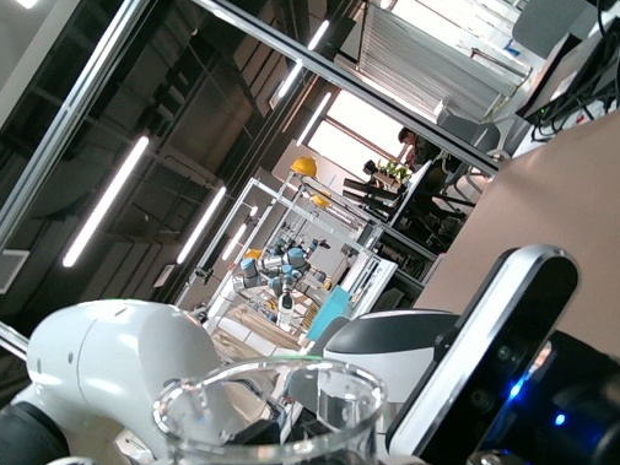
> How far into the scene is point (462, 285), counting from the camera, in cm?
103.1 cm.
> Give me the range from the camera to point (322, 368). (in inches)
5.3 in.
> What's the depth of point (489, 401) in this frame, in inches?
7.3 in.
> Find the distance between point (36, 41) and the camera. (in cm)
249.4 cm.
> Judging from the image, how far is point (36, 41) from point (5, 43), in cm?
13.6 cm.
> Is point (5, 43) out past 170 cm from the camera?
Yes.
